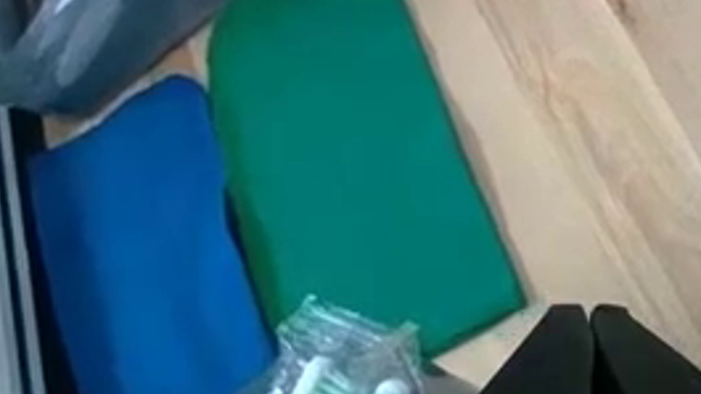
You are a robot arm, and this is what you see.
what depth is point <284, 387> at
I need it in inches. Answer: 8.9 in
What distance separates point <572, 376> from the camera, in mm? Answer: 80 mm
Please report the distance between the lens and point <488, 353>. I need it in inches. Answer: 11.5 in
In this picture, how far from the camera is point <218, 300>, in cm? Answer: 36.6 cm
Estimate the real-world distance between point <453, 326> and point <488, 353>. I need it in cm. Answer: 1.6 cm
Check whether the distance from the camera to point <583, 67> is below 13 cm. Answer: no
